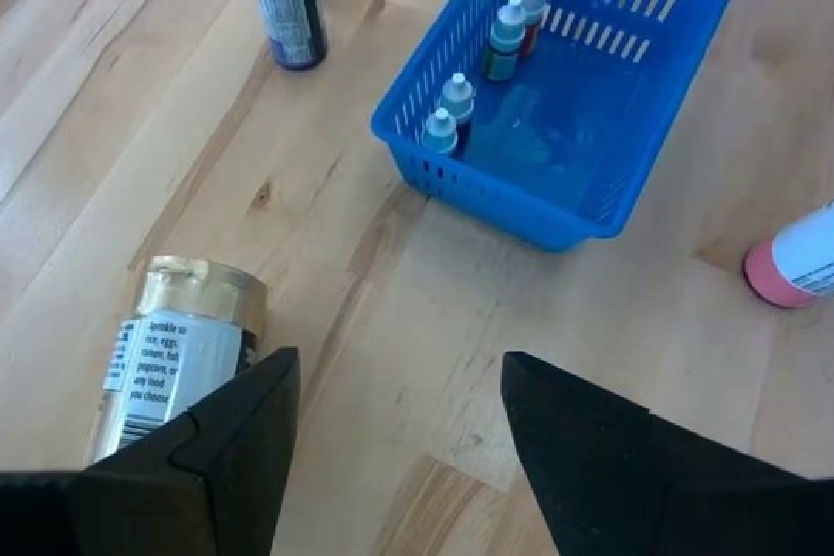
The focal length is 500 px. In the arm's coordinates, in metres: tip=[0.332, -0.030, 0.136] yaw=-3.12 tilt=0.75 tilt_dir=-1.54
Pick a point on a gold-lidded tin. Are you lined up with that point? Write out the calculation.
Gold-lidded tin: pixel (189, 337)
Going straight down, the gripper lands at: (381, 435)
Offset right in the picture ≈ -0.075 m
Offset up in the picture ≈ 0.031 m
Picture right, in the arm's axes = (cos(yaw), sin(yaw)) = (cos(-3.12), sin(-3.12)) = (-1.000, -0.022)
Picture up, in the arm's axes = (-sin(yaw), cos(yaw)) = (0.022, -1.000)
Move = offset right * picture right + offset up * picture up = -0.075 * (-1.000, -0.022) + 0.031 * (0.022, -1.000) = (0.076, -0.029) m
Target = tip + move = (0.332, -0.030) + (0.076, -0.029) = (0.408, -0.059) m
Distance to move = sqrt(0.076^2 + (-0.029)^2) = 0.081 m
Lined up (within 0.02 m)? 0.081 >= 0.02, so no
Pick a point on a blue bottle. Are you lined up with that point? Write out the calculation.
Blue bottle: pixel (288, 37)
Going straight down, the gripper lands at: (381, 435)
Offset right in the picture ≈ -0.049 m
Offset up in the picture ≈ 0.210 m
Picture right, in the arm's axes = (cos(yaw), sin(yaw)) = (cos(-3.12), sin(-3.12)) = (-1.000, -0.022)
Picture up, in the arm's axes = (-sin(yaw), cos(yaw)) = (0.022, -1.000)
Move = offset right * picture right + offset up * picture up = -0.049 * (-1.000, -0.022) + 0.210 * (0.022, -1.000) = (0.054, -0.209) m
Target = tip + move = (0.332, -0.030) + (0.054, -0.209) = (0.386, -0.239) m
Distance to move = sqrt(0.054^2 + (-0.209)^2) = 0.216 m
Lined up (within 0.02 m)? 0.216 >= 0.02, so no
